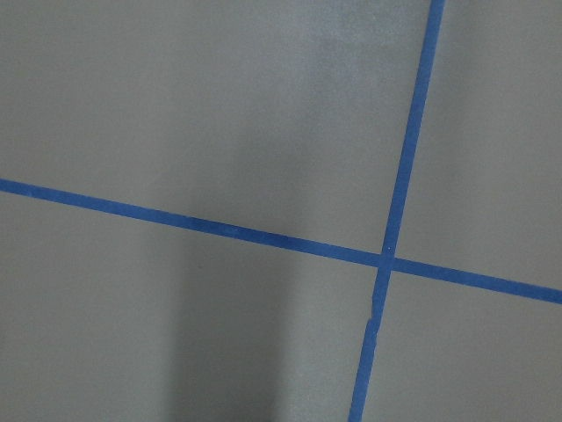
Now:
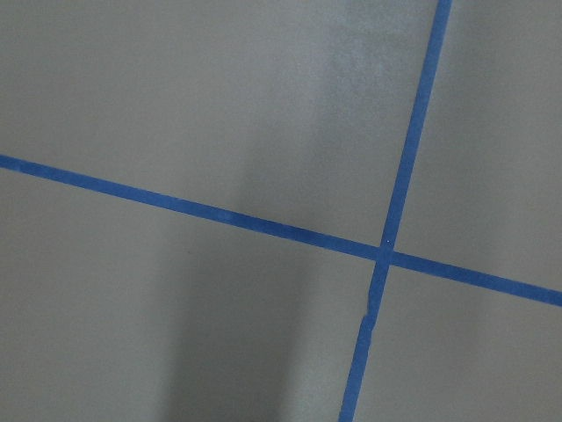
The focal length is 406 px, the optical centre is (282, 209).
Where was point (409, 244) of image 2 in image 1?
[409, 250]
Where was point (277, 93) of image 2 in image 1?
[276, 109]
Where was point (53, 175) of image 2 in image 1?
[64, 199]
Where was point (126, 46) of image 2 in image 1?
[125, 68]
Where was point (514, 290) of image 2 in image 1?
[509, 289]
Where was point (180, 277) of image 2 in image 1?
[193, 290]
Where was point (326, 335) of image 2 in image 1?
[333, 339]
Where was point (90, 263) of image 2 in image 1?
[106, 281]
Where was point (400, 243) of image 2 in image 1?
[401, 250]
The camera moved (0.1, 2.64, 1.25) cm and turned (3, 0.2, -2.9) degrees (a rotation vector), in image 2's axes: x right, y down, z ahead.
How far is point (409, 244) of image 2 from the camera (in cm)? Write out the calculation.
Match in image 1: (409, 250)
Lens distortion: small
Corrected for the turn = (409, 250) rotated by (-3, -0.2, 2.9) degrees = (406, 278)
Disparity in y = 278 - 244 = 34 px
Pixels from centre = 278 - 209 = 69 px
Depth = (focal length · move down - pixels from centre · move ahead) / disparity = (406 · 2.64 - 69 · 1.25) / 34 = (1071.84 - 86.25) / 34 = 985.59 / 34 = 29.0 cm
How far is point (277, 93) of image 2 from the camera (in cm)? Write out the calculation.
Match in image 1: (276, 109)
Lens distortion: small
Corrected for the turn = (276, 109) rotated by (-3, -0.2, 2.9) degrees = (279, 131)
Disparity in y = 131 - 93 = 38 px
Pixels from centre = 131 - 209 = -78 px
Depth = (focal length · move down - pixels from centre · move ahead) / disparity = (406 · 2.64 - (-78) · 1.25) / 38 = (1071.84 - (-97.5)) / 38 = 1169.34 / 38 = 30.8 cm
